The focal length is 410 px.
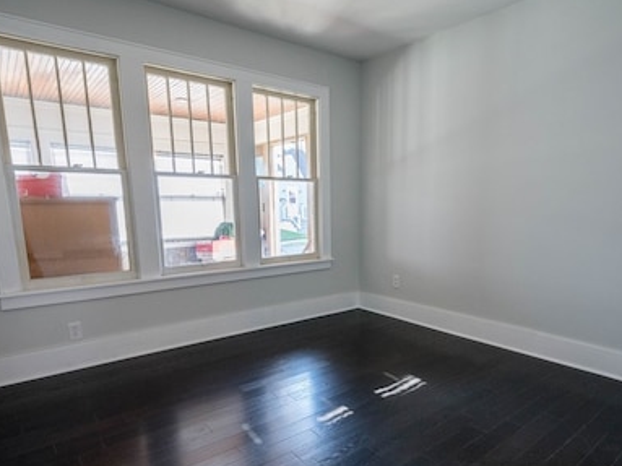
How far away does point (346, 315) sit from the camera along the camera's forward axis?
443cm

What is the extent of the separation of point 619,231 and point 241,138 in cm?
309

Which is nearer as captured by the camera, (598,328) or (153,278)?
(598,328)

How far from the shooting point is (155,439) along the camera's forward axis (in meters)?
2.12

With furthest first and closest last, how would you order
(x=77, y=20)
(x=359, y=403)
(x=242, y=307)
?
(x=242, y=307), (x=77, y=20), (x=359, y=403)

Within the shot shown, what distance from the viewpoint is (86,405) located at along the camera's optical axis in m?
2.54

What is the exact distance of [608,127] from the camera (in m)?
2.68

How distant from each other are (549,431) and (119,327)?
3112 millimetres

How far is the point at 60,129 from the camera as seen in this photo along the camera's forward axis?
3115 millimetres

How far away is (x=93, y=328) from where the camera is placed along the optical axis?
320 cm

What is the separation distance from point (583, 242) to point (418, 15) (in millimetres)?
2209

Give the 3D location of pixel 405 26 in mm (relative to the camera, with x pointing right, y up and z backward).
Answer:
(828, 1742, -3648)

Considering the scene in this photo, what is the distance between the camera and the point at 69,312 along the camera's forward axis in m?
3.10

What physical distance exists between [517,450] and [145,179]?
3.16 meters

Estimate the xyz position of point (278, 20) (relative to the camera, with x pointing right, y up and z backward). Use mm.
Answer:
(-247, 1728, -3606)

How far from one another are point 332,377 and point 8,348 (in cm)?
224

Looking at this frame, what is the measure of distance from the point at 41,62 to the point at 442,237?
3.40m

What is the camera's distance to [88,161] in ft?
10.5

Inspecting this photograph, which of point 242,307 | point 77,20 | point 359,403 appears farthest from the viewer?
point 242,307

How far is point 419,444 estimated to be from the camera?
196 cm

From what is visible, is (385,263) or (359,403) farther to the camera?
(385,263)

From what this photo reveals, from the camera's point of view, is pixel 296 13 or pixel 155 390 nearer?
pixel 155 390

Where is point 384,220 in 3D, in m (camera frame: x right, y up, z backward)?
(0.82, 0.12, -4.44)
